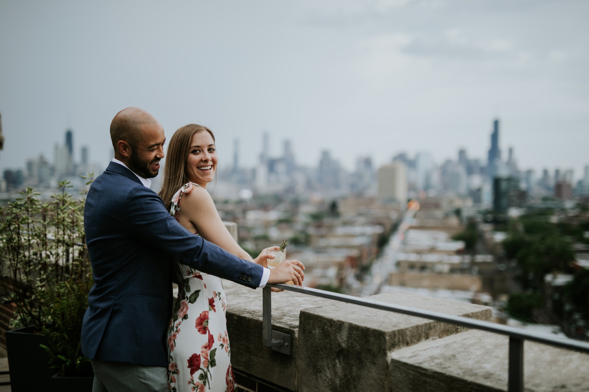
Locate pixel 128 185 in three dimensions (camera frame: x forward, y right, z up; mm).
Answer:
(1452, -510, 32)

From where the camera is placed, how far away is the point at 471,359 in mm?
1364

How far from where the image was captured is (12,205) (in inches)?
108

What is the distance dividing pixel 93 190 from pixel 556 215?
8956 centimetres

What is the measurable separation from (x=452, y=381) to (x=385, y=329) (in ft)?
0.83

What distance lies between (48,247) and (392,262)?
77050mm

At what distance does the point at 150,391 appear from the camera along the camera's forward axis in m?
1.49

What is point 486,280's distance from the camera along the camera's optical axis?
50.9 m

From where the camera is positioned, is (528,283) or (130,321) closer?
(130,321)

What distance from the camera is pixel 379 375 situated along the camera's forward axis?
1445 mm

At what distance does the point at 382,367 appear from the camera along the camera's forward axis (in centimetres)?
144

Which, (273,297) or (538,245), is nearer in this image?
(273,297)

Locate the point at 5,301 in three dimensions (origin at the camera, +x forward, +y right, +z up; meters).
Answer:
(2.88, -1.76, -0.64)

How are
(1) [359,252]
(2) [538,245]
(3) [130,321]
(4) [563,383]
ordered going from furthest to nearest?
(1) [359,252], (2) [538,245], (3) [130,321], (4) [563,383]

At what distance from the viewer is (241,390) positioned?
2.11 metres

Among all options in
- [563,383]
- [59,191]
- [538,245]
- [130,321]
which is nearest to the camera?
[563,383]

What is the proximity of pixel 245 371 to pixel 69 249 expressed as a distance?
143cm

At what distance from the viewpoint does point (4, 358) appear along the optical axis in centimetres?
368

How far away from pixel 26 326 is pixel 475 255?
73425mm

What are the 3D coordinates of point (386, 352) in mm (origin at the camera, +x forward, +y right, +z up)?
(1433, 277, -472)

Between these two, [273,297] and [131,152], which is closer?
[131,152]

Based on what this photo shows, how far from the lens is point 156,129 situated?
4.93ft

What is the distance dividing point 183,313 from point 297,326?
493mm
